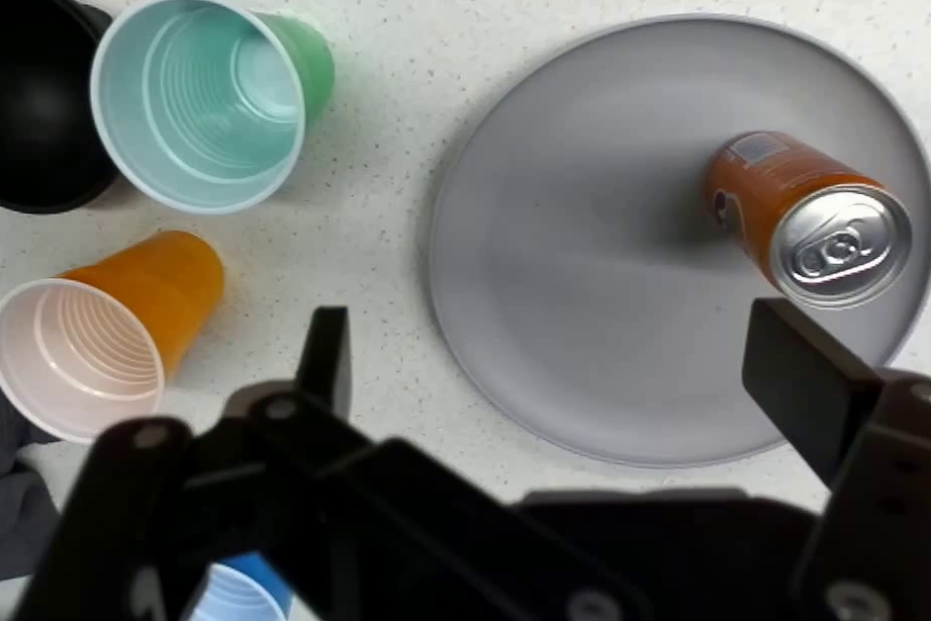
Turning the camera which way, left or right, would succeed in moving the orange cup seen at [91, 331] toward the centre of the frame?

Left

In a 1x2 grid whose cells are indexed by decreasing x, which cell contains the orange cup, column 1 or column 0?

Column 1

